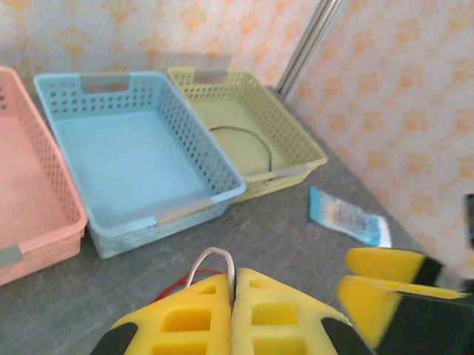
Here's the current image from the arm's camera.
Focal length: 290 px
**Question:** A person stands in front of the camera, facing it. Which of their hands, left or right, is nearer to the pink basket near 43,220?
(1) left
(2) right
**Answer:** 2

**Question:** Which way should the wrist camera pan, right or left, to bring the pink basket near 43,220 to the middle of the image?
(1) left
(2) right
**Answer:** 1

